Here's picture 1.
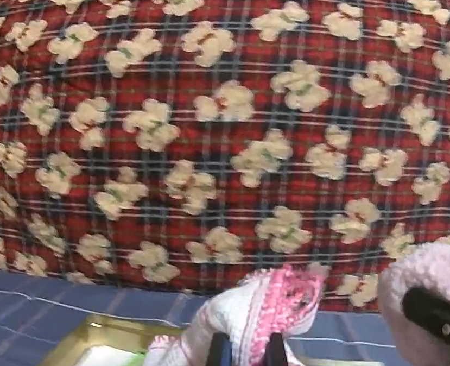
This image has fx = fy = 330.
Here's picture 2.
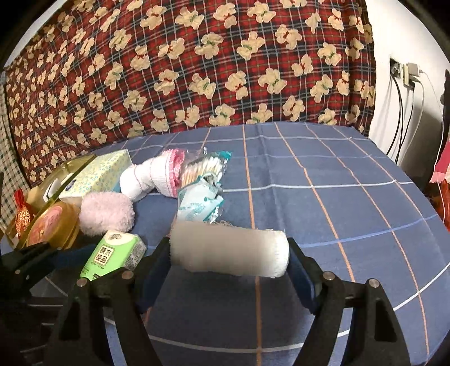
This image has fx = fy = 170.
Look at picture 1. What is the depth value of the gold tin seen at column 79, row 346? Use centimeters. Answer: Estimated at 28.9cm.
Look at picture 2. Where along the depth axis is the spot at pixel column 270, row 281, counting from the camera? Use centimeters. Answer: Depth: 12.8cm.
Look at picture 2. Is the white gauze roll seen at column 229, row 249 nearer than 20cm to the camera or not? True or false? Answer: True.
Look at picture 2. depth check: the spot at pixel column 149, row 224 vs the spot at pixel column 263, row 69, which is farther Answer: That's the spot at pixel column 263, row 69.
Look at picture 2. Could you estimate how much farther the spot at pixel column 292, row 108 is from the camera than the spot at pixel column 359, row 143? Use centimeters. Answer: Roughly 9.6cm.
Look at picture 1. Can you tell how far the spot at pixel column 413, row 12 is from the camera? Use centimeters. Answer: Close to 42.1cm.
